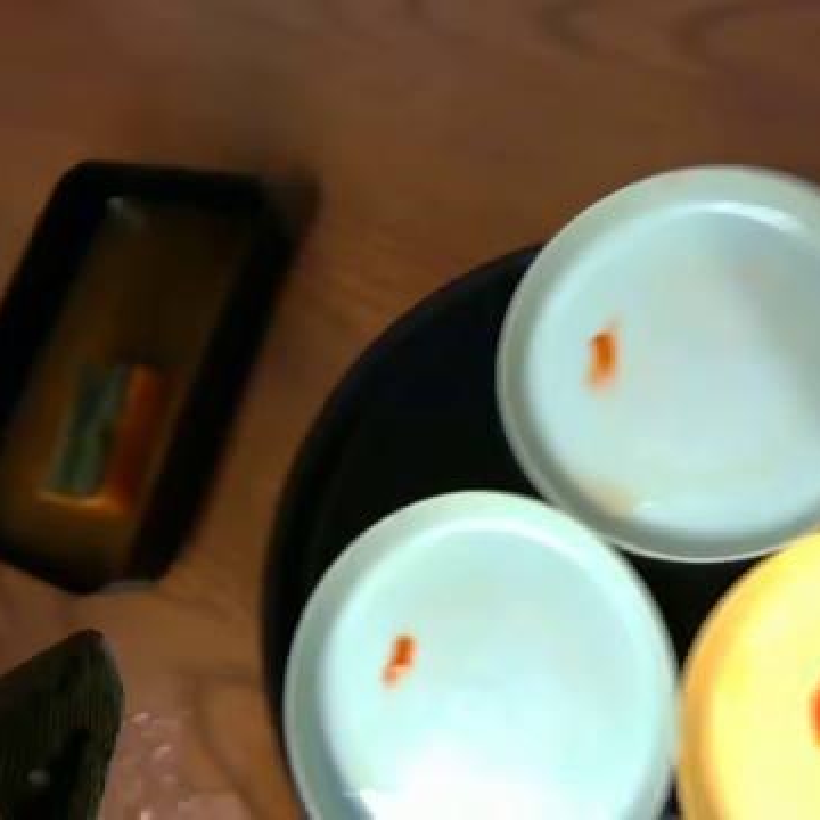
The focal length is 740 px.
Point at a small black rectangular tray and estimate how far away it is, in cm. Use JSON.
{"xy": [108, 190], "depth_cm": 52.8}
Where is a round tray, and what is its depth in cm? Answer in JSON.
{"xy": [406, 440], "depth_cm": 40.2}
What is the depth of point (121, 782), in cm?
40.0
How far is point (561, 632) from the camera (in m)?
0.342
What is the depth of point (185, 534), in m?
0.436
